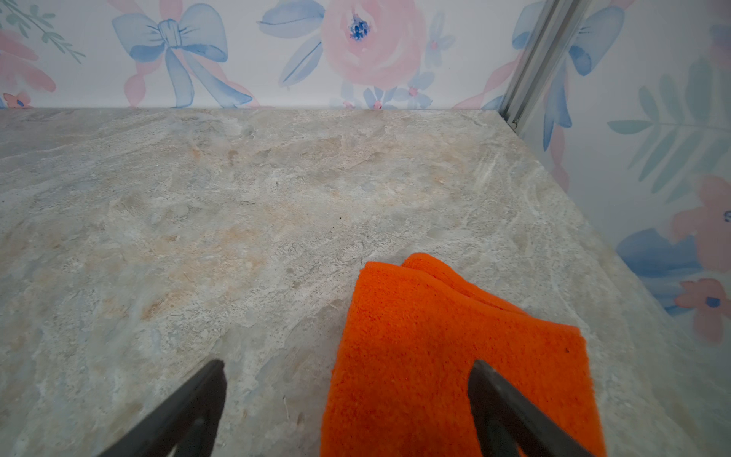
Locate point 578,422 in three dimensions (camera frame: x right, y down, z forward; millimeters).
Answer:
(126, 99, 139)

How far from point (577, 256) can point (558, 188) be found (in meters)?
0.098

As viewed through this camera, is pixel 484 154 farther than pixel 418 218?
Yes

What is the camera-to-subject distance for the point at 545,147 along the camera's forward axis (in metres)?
0.363

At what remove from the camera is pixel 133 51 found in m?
0.358

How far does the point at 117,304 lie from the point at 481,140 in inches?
16.83

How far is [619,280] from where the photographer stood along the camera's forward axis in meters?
0.218

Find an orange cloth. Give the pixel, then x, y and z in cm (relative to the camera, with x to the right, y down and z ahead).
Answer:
(455, 356), at (6.3, 7.0, 15.1)

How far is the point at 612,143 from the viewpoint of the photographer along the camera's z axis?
0.919 ft

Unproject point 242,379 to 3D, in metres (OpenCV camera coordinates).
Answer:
(-0.068, 0.089, 0.162)

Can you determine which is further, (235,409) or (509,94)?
(509,94)

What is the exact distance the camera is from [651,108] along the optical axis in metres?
0.246

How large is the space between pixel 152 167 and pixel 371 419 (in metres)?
0.329

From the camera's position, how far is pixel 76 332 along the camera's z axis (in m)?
0.177

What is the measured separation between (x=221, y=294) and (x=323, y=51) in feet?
1.114

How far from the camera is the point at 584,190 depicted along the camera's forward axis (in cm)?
31.0

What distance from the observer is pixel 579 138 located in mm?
315
